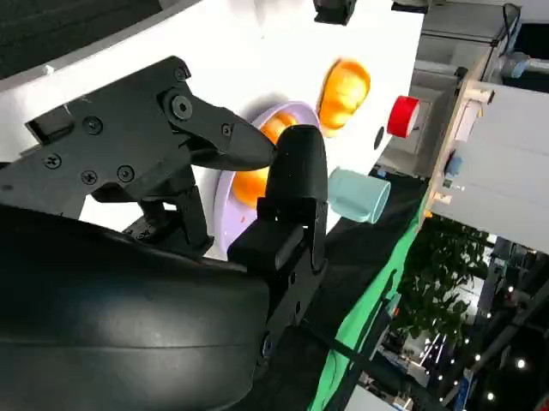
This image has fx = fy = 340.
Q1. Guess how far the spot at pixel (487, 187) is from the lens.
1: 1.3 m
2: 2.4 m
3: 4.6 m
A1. 2: 2.4 m

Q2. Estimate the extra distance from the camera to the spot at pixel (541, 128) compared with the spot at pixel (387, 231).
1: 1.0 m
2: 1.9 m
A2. 1: 1.0 m

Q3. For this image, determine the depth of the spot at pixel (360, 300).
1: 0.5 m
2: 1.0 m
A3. 2: 1.0 m

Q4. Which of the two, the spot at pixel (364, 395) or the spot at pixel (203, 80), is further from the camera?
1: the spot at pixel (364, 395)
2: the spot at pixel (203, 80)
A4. 1: the spot at pixel (364, 395)

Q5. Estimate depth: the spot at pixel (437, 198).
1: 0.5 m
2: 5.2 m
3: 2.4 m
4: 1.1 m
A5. 3: 2.4 m

